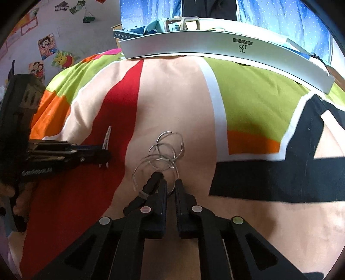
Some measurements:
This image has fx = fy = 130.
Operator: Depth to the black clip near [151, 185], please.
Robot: Approximately 125 millimeters.
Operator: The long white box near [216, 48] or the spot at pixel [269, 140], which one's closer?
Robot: The spot at pixel [269, 140].
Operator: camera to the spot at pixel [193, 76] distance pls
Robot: Approximately 134 millimeters.
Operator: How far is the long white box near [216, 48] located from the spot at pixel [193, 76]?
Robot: Approximately 52 millimeters.
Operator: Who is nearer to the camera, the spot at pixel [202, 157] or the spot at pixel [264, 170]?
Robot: The spot at pixel [264, 170].
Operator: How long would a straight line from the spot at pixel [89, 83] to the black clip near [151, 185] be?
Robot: Approximately 217 millimeters.
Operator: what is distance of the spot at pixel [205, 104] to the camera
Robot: Approximately 125 millimeters.
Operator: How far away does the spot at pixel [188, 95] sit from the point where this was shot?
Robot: Approximately 135 millimeters.
